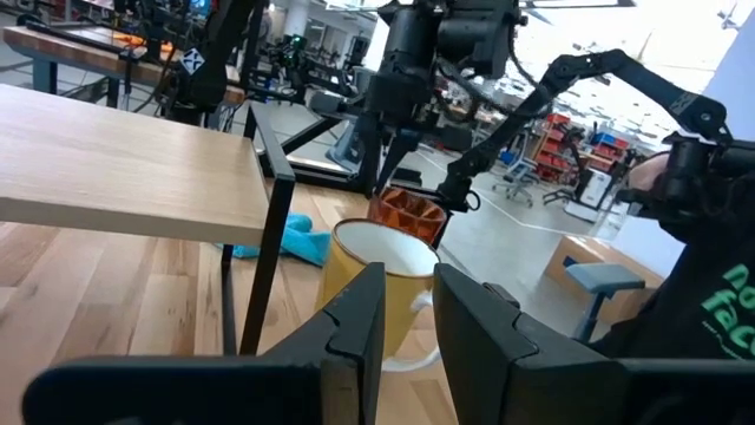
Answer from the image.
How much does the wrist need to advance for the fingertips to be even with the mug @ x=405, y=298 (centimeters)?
15.7
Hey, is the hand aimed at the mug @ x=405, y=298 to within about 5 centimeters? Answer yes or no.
no
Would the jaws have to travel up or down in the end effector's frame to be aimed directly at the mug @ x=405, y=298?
down
